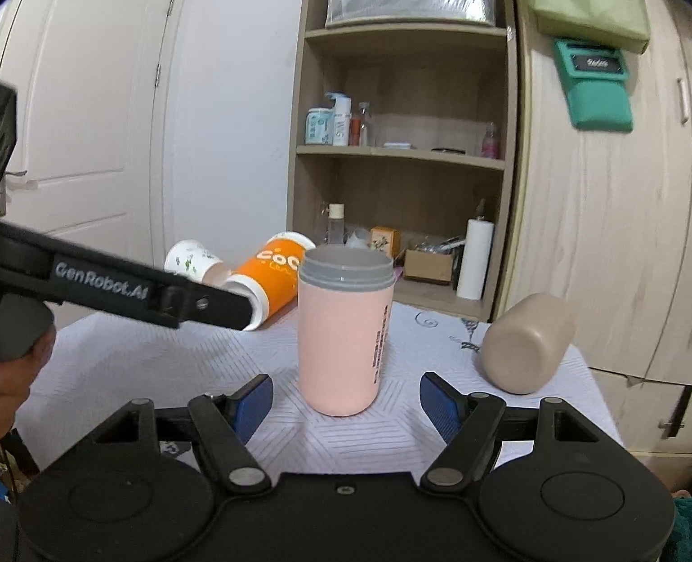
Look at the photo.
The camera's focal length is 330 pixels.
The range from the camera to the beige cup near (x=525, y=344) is 24.3 cm.
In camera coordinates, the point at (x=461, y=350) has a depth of 33.5 cm.
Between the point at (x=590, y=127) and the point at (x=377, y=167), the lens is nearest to the point at (x=590, y=127).
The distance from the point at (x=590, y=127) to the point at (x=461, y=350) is 47.9 cm.
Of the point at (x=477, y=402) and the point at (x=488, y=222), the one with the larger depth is the point at (x=488, y=222).
